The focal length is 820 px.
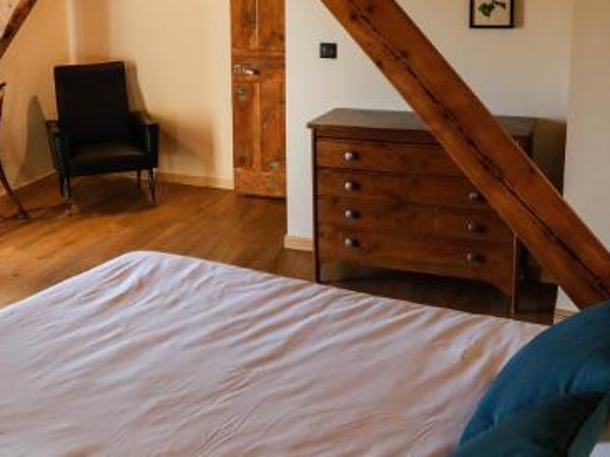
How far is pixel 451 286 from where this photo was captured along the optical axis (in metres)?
4.45

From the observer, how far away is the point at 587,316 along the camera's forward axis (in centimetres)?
200

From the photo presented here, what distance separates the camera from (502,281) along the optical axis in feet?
13.6

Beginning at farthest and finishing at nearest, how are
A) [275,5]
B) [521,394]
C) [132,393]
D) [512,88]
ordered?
[275,5] → [512,88] → [132,393] → [521,394]

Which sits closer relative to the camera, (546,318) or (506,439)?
(506,439)

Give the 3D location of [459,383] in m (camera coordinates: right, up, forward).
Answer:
(0.38, -0.37, 2.16)

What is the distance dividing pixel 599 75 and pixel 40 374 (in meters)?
2.68

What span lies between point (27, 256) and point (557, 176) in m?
3.05

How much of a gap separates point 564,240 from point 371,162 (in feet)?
4.89

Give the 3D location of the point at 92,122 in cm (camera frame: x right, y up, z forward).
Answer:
(-163, 82, 608)

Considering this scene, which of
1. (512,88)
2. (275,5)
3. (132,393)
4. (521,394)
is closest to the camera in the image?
(521,394)

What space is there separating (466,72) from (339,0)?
1697mm

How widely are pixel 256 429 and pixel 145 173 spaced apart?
502cm

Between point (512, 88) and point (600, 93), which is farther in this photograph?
point (512, 88)

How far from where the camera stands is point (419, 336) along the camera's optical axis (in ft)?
7.92

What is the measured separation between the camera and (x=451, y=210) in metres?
4.12

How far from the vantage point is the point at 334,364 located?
2.26 metres

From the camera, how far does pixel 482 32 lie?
14.1 feet

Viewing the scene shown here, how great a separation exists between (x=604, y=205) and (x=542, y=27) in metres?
0.98

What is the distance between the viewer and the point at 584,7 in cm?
357

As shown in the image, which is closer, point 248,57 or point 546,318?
point 546,318

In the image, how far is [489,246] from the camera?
4.11m

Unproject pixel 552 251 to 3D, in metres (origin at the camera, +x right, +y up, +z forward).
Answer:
(0.81, -0.06, 2.83)
